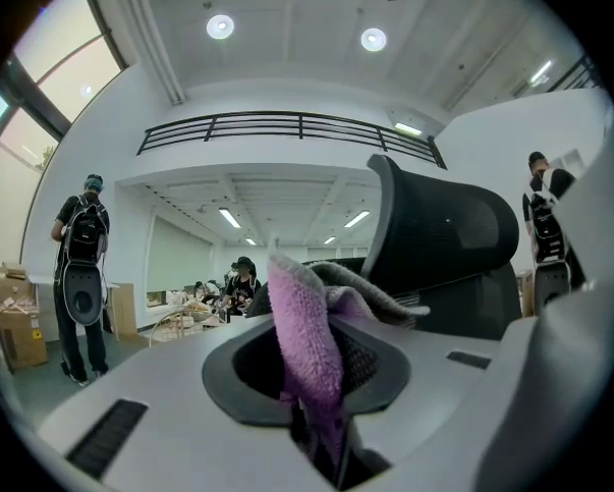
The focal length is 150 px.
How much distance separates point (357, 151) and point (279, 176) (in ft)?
3.76

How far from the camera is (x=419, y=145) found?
229.4 cm

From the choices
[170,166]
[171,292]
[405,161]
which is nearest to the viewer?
[170,166]

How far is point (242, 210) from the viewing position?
305.8 cm

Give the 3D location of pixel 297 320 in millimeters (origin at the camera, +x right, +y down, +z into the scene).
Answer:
(-5, 40, 78)

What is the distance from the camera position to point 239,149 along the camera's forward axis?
1511 millimetres

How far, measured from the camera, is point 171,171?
1.39m

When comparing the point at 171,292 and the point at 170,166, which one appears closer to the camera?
the point at 170,166

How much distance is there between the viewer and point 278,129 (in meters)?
1.83

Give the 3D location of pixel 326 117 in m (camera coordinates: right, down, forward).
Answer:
(0.316, -2.016, 1.958)

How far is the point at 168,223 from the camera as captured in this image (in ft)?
8.79

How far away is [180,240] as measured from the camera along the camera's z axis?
125.00 inches

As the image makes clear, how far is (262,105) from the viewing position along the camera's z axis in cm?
196.2

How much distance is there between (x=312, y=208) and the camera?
3.19m

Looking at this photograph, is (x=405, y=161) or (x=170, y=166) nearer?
(x=170, y=166)

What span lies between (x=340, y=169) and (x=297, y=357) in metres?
1.97

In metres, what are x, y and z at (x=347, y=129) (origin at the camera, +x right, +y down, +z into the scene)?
(0.664, -1.852, 2.042)

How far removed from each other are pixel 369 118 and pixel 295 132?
5.627 feet

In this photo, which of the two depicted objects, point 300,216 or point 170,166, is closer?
point 170,166

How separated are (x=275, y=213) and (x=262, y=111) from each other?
204.6 centimetres

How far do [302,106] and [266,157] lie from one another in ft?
5.29

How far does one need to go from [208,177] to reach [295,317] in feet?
8.48

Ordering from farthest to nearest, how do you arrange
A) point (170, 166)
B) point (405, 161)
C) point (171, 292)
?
point (171, 292)
point (405, 161)
point (170, 166)
